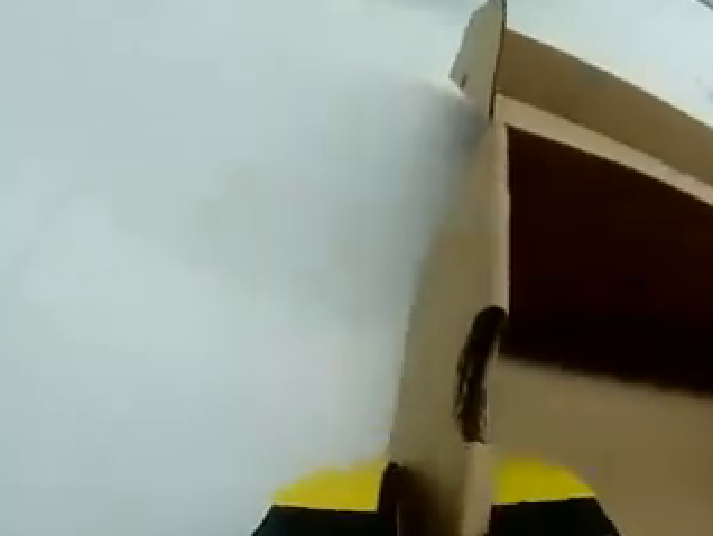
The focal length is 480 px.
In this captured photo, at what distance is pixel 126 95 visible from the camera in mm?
234

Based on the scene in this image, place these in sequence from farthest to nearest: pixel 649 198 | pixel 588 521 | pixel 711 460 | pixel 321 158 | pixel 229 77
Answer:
pixel 229 77
pixel 321 158
pixel 711 460
pixel 649 198
pixel 588 521

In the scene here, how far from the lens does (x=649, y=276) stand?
149 mm

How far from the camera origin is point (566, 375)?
0.556ft

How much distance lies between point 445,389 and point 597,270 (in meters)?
0.082

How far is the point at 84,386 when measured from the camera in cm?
15.1

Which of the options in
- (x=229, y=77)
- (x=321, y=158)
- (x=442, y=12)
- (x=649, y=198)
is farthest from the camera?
(x=442, y=12)

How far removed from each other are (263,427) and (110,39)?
267mm

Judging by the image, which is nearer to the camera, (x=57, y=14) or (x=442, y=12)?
(x=57, y=14)

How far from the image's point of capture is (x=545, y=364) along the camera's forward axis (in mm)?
172

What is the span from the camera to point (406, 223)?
21.6 centimetres

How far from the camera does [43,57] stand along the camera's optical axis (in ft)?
0.801

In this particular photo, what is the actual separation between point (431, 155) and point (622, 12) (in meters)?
0.459

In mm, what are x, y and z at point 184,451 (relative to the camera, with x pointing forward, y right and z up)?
(147, -60, -62)

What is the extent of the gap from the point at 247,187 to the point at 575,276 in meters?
0.145

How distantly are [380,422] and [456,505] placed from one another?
82 millimetres

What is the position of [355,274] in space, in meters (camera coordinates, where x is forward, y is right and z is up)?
(0.197, 0.000, -0.003)

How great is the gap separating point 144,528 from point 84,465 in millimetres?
30

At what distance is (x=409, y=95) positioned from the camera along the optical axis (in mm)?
271

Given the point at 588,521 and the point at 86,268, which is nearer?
the point at 588,521

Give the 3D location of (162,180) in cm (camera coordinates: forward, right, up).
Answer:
(20.6, -9.1, 3.9)

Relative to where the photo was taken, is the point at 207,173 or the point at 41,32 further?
the point at 41,32

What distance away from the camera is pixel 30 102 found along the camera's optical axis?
0.725 feet
